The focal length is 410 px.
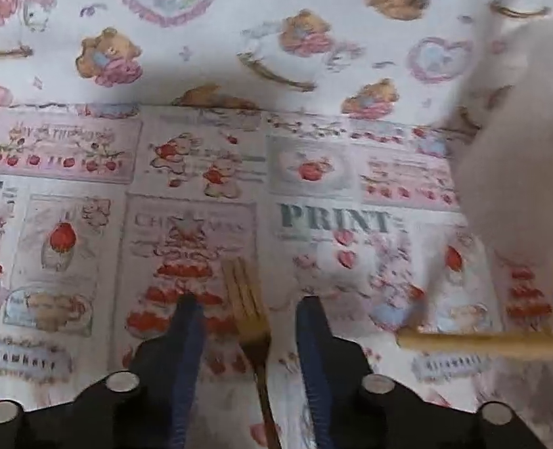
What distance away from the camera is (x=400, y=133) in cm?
21.6

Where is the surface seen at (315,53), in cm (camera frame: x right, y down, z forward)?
(1.8, -7.5, 16.7)

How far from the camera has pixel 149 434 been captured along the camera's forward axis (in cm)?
6.6

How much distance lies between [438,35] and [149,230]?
0.155m

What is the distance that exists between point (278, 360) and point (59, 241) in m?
0.095

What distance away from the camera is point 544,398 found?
0.161 m

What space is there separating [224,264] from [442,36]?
14.3cm

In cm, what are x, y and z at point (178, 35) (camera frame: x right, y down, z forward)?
(-3.9, -7.7, 14.9)

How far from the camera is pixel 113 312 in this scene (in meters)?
0.136

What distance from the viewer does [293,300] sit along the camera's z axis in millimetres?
156

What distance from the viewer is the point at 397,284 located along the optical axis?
0.171 meters

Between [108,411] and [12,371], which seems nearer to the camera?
[108,411]

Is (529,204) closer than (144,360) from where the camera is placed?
No

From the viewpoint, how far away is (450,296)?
0.574ft

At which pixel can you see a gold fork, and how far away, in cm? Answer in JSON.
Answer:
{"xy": [261, 354], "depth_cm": 14.1}

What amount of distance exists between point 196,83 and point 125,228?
0.075 metres

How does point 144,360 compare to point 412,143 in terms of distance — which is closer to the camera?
point 144,360

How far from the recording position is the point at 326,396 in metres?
0.083
